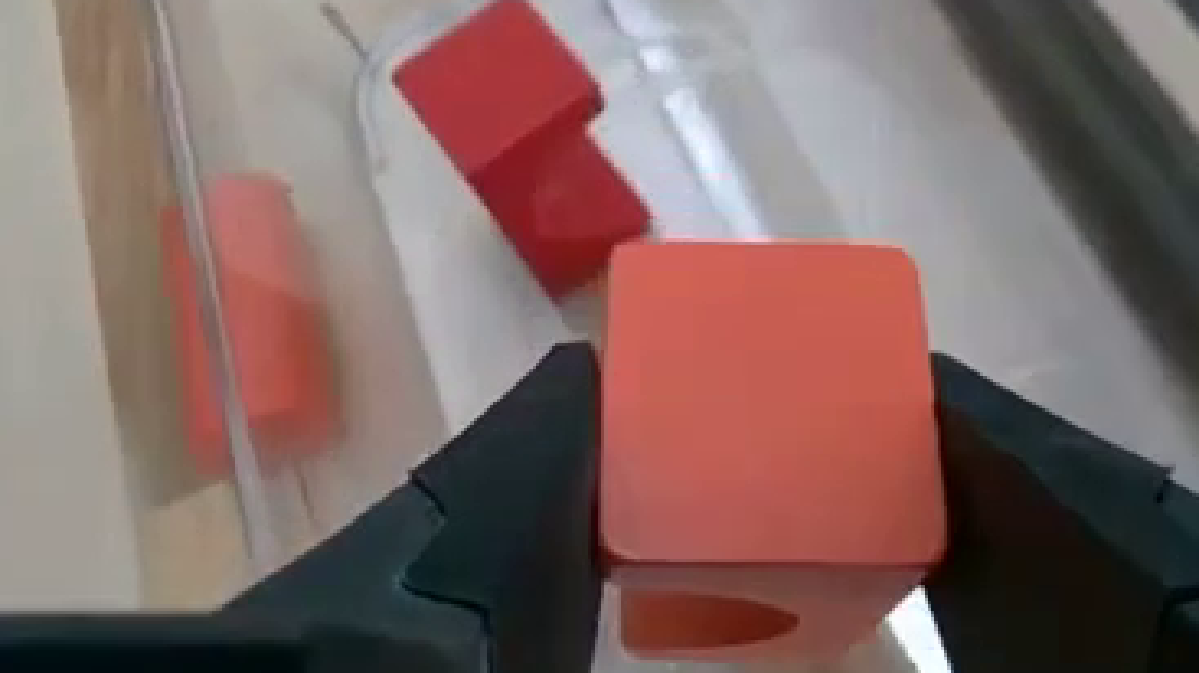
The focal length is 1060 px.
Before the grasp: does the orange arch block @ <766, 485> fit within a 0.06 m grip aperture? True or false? true
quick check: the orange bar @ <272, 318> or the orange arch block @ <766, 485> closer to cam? the orange arch block
